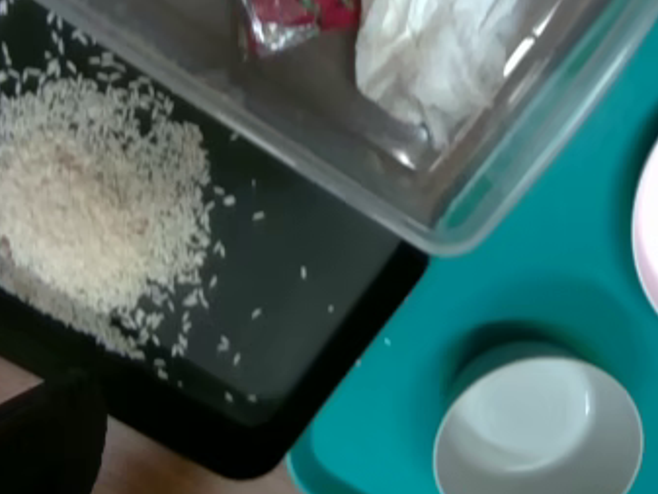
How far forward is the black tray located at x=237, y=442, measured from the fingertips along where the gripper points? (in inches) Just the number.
8.1
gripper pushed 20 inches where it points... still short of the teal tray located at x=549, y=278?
No.
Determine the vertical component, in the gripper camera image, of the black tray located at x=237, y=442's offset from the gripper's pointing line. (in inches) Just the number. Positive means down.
9.4
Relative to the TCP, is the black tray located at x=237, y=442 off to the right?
No.
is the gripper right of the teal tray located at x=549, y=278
No.
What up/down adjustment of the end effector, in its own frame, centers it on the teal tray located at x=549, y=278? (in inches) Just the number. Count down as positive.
5.9
